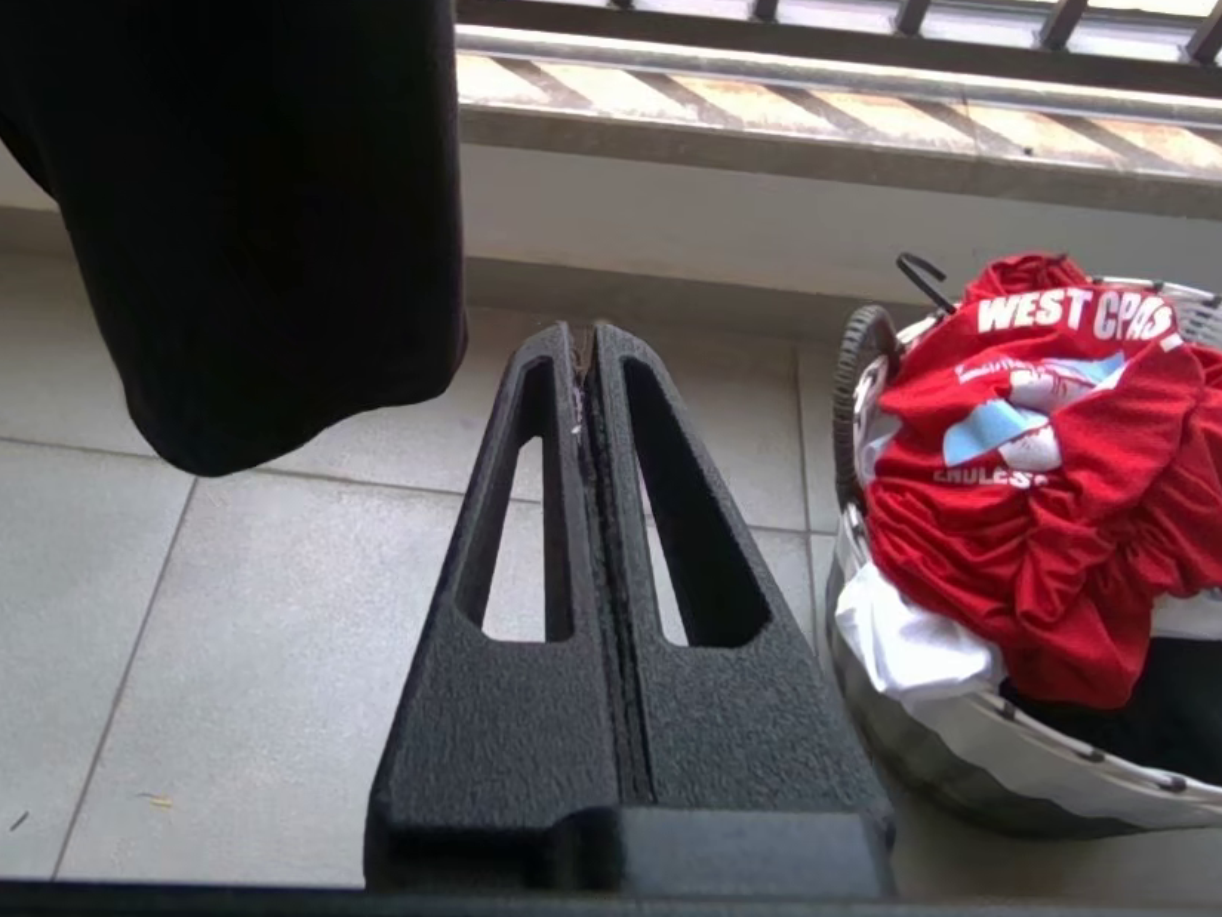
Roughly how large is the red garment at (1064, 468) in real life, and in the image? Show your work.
Actual span ≈ 20.3 cm
Edges: (922, 339), (1200, 590)
Span in pixels = √((1200 − 922)² + (590 − 339)²) = 375 px
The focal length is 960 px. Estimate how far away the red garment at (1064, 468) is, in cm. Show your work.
Distance from the camera = focal length × actual span / span in pixels = 960 × 20.3 / 375 = 52.0 cm
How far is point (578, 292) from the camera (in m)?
1.027
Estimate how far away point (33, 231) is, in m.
1.066
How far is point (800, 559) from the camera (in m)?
0.911
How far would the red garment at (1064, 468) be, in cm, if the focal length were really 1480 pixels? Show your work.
Distance from the camera = focal length × actual span / span in pixels = 1480 × 20.3 / 375 = 80.1 cm
